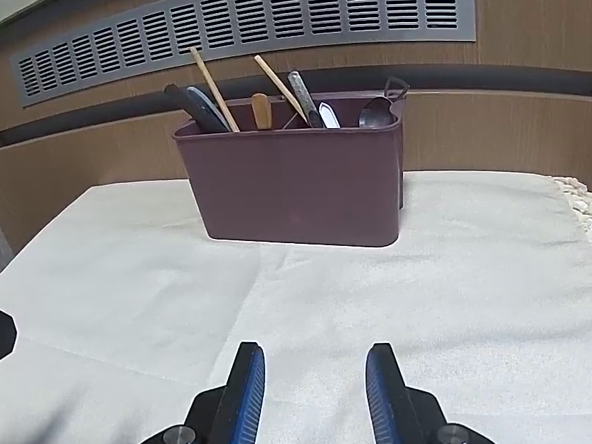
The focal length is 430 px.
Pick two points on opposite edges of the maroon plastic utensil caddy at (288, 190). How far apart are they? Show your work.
Physical size ≈ 12.6 cm
Edges: (288, 104), (288, 242)
Size in the image = 242 - 104 = 138 px
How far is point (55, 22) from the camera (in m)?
0.414
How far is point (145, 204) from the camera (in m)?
0.472
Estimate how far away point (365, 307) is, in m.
0.294
